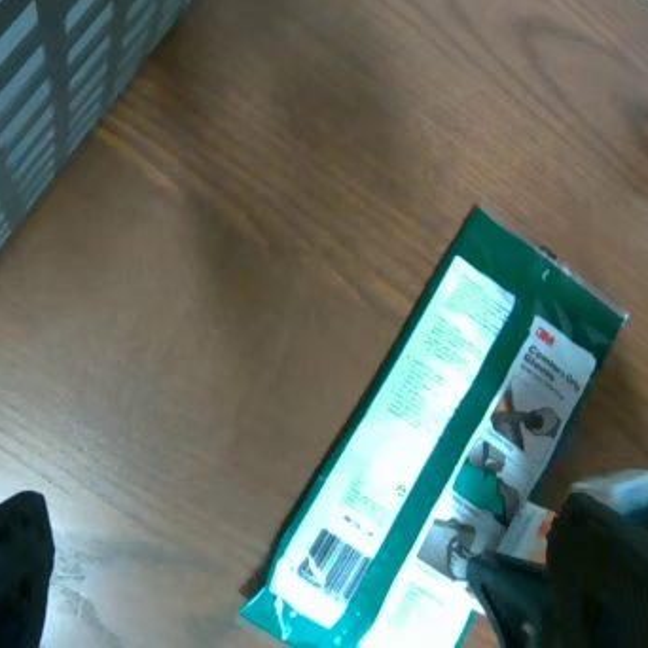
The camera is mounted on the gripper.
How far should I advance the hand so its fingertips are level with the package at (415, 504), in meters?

~0.215 meters

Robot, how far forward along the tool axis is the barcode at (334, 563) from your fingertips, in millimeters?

~187 millimeters

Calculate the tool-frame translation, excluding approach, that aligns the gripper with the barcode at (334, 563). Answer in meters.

right by 0.018 meters, then down by 0.220 meters

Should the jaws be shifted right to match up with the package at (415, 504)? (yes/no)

yes

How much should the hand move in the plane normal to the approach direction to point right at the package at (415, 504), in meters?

right by 0.069 meters, then down by 0.202 meters

